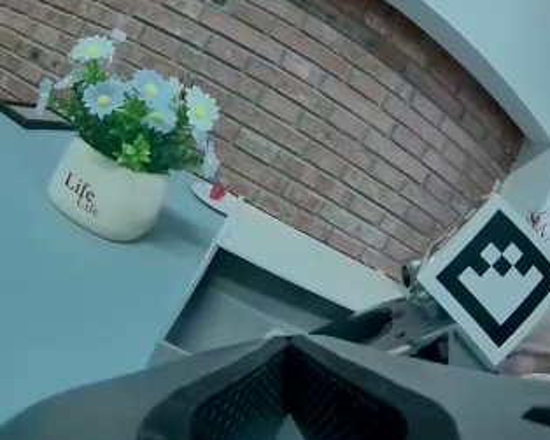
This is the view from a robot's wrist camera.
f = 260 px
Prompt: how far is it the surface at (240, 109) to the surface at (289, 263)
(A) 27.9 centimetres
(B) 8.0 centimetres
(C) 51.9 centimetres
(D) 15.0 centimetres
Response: C

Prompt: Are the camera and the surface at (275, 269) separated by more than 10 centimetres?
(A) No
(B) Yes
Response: B

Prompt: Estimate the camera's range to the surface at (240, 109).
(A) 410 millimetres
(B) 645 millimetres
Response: B

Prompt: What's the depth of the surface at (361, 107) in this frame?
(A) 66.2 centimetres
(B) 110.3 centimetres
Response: A

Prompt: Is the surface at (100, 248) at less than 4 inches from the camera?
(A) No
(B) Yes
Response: A

